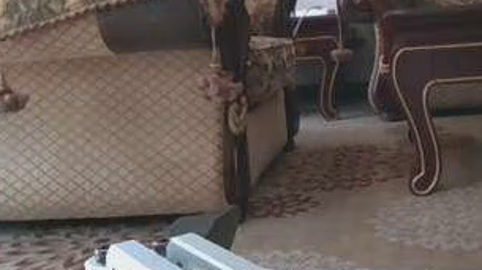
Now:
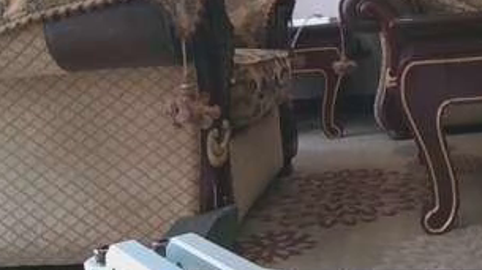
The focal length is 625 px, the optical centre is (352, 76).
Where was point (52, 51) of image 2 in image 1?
[104, 36]
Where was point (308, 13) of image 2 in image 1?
[308, 5]
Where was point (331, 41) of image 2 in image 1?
[329, 31]
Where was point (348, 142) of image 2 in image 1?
[344, 124]
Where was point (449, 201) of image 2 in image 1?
[433, 168]
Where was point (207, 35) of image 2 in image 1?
[231, 24]
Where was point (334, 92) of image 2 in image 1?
[331, 78]
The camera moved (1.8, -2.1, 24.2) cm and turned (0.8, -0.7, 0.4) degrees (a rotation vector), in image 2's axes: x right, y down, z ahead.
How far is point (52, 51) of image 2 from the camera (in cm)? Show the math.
In image 1: (104, 36)
Lens distortion: small
Without the rotation = (104, 36) rotated by (-0.8, 0.7, -0.4) degrees = (113, 47)
Shift in x = 113 - 52 = 61 px
Pixels from centre = 113 - 352 = -239 px
Depth = (focal length · move right - pixels from centre · move ahead) / shift = (625 · 1.8 - (-239) · 24.2) / 61 = (1125 - (-5783.8)) / 61 = 6908.8 / 61 = 113.3 cm
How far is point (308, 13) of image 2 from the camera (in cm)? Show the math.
In image 1: (308, 5)
Lens distortion: small
Without the rotation = (308, 5) rotated by (-0.8, 0.7, -0.4) degrees = (315, 14)
Shift in x = 315 - 308 = 7 px, too small to triangulate
Depth ≈ 344.4 cm
